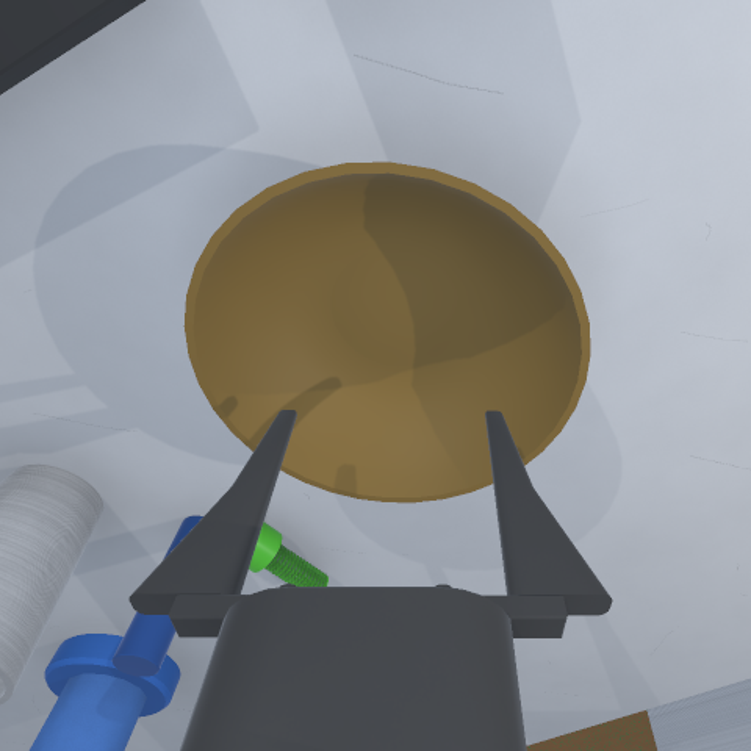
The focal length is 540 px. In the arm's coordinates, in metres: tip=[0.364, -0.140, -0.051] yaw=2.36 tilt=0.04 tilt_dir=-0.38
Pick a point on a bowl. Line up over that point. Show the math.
Bowl: pixel (387, 329)
Spot straight below the gripper: (401, 342)
Error right in the picture ~ -0.006 m
Error up in the picture ~ 0.006 m
Picture right, in the arm's axes = (cos(yaw), sin(yaw)) = (cos(2.36), sin(2.36)) = (-0.710, 0.704)
Picture up, in the arm's axes = (-sin(yaw), cos(yaw)) = (-0.704, -0.710)
Move = error right * picture right + error up * picture up = -0.006 * (-0.710, 0.704) + 0.006 * (-0.704, -0.710) = (0.000, -0.008) m
Target = tip + move = (0.364, -0.140) + (0.000, -0.008) = (0.364, -0.148) m
Distance to move = sqrt(0.000**2 + (-0.008)**2) = 0.008 m
Lined up to begin with (within 0.02 m)? 0.008 < 0.02, so yes
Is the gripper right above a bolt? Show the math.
Bolt: pixel (283, 560)
Spot straight below the gripper: (401, 342)
Error right in the picture ~ -0.069 m
Error up in the picture ~ -0.140 m
Picture right, in the arm's axes = (cos(yaw), sin(yaw)) = (cos(2.36), sin(2.36)) = (-0.710, 0.704)
Picture up, in the arm's axes = (-sin(yaw), cos(yaw)) = (-0.704, -0.710)
Move = error right * picture right + error up * picture up = -0.069 * (-0.710, 0.704) + (-0.140) * (-0.704, -0.710) = (0.148, 0.051) m
Target = tip + move = (0.364, -0.140) + (0.148, 0.051) = (0.512, -0.089) m
Distance to move = sqrt(0.148**2 + 0.051**2) = 0.157 m
Lined up (within 0.02 m)? 0.157 >= 0.02, so no
